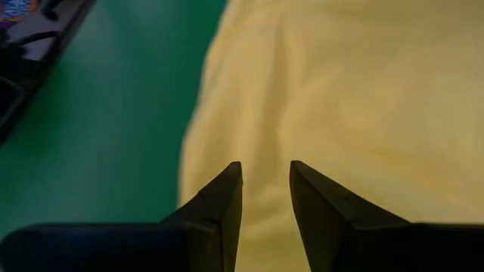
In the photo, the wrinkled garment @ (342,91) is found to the right of the gripper.
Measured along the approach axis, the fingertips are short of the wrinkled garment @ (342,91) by 9 centimetres.
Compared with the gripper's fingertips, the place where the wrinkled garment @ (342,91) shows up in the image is higher.
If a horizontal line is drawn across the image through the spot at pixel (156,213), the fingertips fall above it.
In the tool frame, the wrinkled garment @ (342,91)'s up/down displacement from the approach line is 2 centimetres up.
